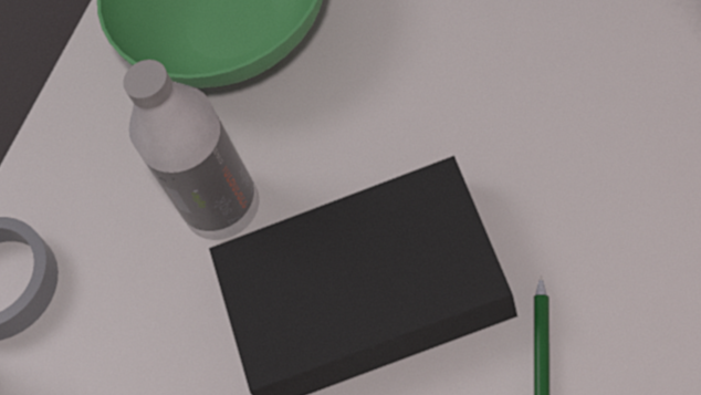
Prompt: If you stretched a string from the surface at [197, 216] straight to the marker at [542, 373], how long would it be?
Response: My estimate is 0.277 m.

Prompt: I'm trying to figure out how much farther back the surface at [595, 6] is than the bottle at [189, 153]. Any idea?
Response: The surface at [595, 6] sits 0.138 m further back.

Prompt: Tell me how far into the scene the bowl at [211, 0] sits, measured from the camera.
Response: The camera is 1.091 m from the bowl at [211, 0].

Prompt: Estimate, in the real 3D scene, the distance from the box at [361, 283] to the bottle at [189, 153].
Response: Straight line: 0.149 m.

Prompt: what depth is the surface at [247, 32] at
Response: Close to 1.067 m.

